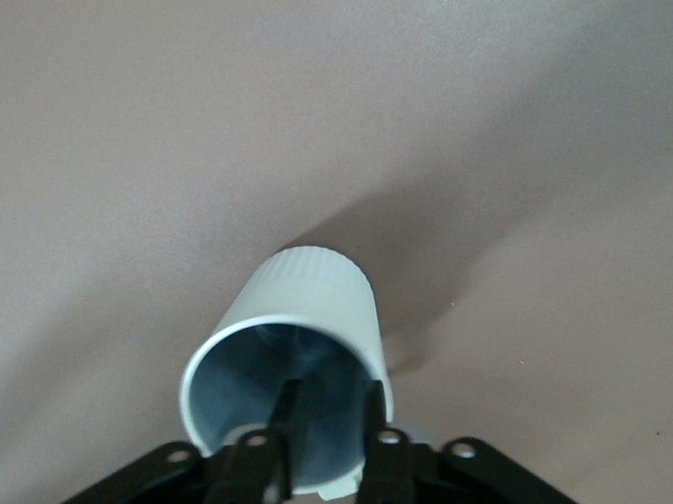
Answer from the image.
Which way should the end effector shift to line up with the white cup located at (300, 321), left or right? left
